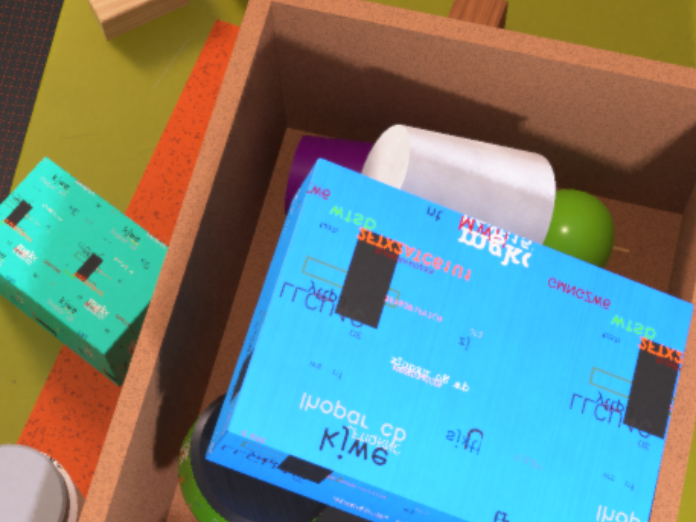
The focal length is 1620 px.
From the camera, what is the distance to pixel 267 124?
104.8cm

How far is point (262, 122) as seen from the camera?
1.031 m

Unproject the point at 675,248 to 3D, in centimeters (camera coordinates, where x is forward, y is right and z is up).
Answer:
(108.3, 21.6, 0.8)

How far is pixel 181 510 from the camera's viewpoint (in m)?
1.023

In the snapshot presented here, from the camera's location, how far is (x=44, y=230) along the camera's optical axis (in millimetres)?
1028

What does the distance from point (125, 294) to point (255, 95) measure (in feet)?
0.490

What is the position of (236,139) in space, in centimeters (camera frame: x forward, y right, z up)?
(96.2, -6.6, 7.2)

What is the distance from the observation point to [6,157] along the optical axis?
2172mm

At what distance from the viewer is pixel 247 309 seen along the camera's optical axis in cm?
107.3

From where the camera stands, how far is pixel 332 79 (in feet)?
3.417

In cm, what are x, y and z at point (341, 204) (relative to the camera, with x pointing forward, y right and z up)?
(85.3, -0.3, 3.0)

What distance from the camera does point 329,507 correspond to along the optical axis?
3.029 ft

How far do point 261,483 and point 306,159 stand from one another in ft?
0.812

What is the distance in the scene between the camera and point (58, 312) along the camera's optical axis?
1.007 meters
